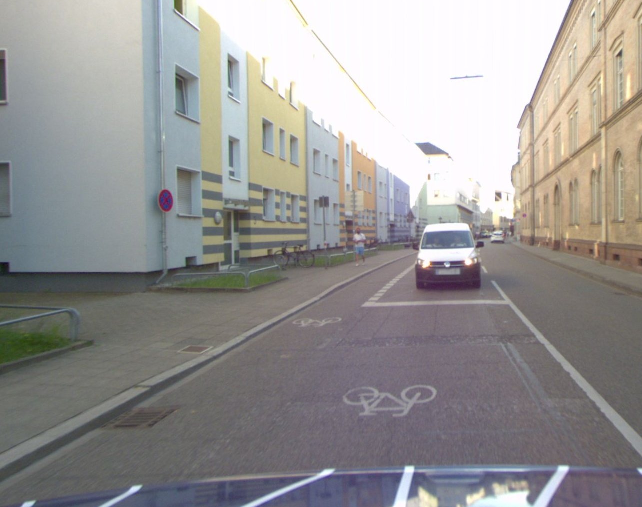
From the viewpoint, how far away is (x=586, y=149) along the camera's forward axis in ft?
69.9

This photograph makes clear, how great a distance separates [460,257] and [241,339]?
650cm

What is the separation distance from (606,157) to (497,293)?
10470 millimetres

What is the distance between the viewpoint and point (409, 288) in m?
13.2

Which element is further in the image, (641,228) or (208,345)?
(641,228)

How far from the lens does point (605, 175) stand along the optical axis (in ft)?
55.3

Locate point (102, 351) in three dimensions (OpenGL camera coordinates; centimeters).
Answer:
(-298, -139, -731)

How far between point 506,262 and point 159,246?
15.6 metres

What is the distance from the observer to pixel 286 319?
376 inches

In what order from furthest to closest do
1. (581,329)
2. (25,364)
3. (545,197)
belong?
(545,197) → (581,329) → (25,364)

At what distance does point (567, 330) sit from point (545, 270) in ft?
37.0

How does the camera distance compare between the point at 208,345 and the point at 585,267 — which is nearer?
the point at 208,345

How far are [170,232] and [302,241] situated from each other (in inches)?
418

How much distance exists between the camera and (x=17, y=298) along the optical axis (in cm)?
1299

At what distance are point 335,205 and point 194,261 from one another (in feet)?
53.0

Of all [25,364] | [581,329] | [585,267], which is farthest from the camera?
[585,267]

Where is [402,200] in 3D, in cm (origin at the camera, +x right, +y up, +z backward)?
(928, 580, -4896)

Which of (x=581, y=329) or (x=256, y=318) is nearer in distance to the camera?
(x=581, y=329)

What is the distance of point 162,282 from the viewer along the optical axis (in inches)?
498

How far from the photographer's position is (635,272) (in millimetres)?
13535

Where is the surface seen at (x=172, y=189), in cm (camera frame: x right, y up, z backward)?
(-372, 171, -1300)

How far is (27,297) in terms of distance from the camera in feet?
42.9

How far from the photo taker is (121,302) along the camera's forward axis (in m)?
11.6
